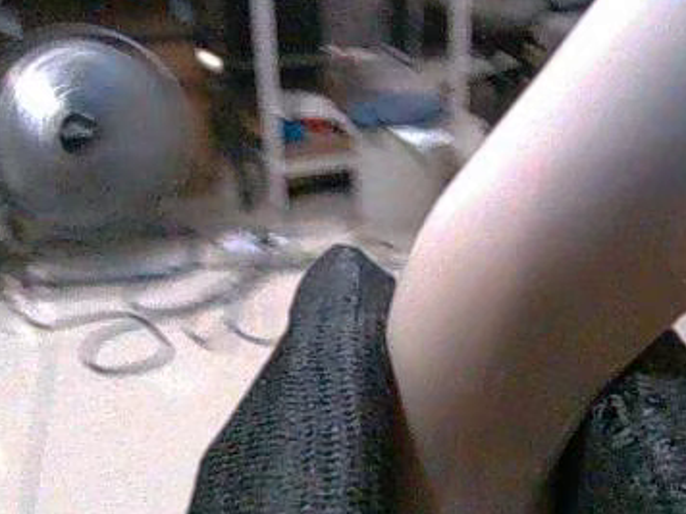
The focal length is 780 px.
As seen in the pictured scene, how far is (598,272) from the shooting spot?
63 mm

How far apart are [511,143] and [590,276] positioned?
14 mm

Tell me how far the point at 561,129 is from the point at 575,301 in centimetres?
1.4

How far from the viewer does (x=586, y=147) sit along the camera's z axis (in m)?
0.06

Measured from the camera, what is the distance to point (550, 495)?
0.08 metres

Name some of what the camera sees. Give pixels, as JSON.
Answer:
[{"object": "dustpan handle", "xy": [683, 66]}]

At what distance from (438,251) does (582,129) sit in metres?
0.02

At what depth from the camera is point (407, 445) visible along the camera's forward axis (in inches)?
2.95

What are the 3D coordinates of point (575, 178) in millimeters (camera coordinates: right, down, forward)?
(19, -6, 62)

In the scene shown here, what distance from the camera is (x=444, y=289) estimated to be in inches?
2.78

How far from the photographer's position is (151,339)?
1.43 meters

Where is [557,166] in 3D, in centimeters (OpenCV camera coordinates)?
(1.8, -0.7, 6.3)

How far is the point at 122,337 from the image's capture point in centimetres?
144.0

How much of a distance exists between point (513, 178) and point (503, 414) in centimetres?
2.1

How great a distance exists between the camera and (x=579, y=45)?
66 millimetres
